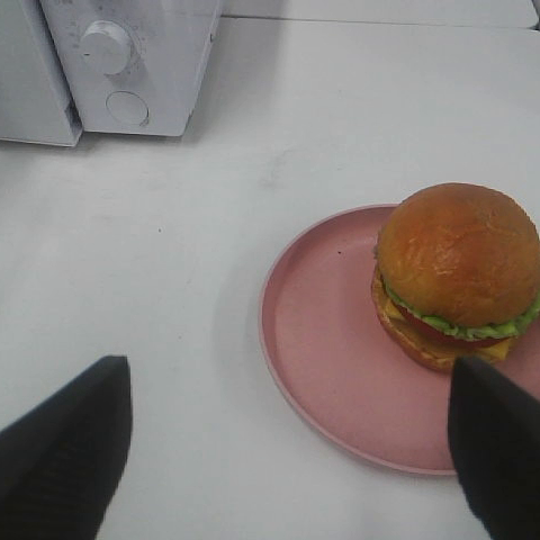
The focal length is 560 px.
The gripper tips — how far from the burger @ [462, 270] (mm)? Answer in a sentence.

From the fingertips, the distance to the burger @ [462, 270] comes to 216 mm.

Along the approach direction, how far is the pink plate @ [315, 339] past the fingertips (mm)? Answer in a sentence.

Only counting the approach direction, the pink plate @ [315, 339] is forward of the fingertip plane by 244 mm.

I'm aiming for the pink plate @ [315, 339]: left or right from here? Answer in a sentence.

Aligning the TCP with the pink plate @ [315, 339] requires a shift to the right.

